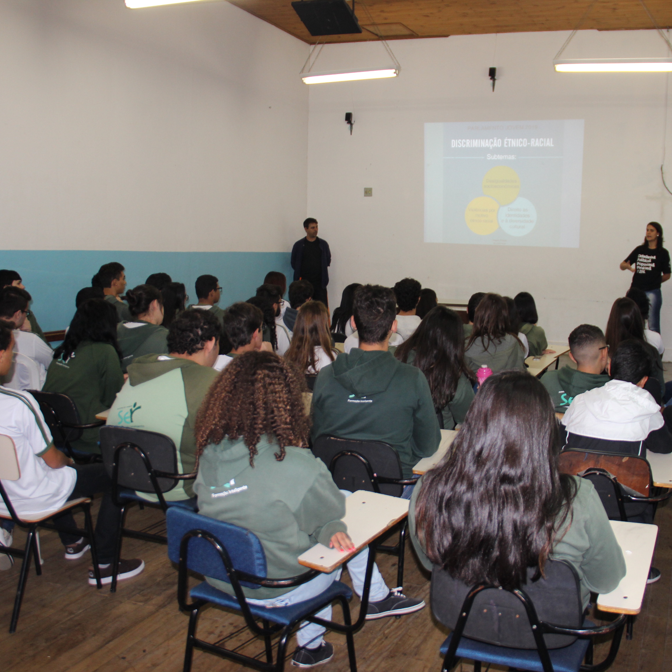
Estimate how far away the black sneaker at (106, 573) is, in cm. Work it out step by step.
Edge pixels: (88, 579), (145, 565)
True size across the line of sight ≈ 25.3 cm
Apparent size = √((145 - 88)² + (579 - 565)²) = 59 px
Focal length ≈ 630 px
Depth = focal length × true size / apparent size = 630 × 25.3 / 59 = 270.2 cm
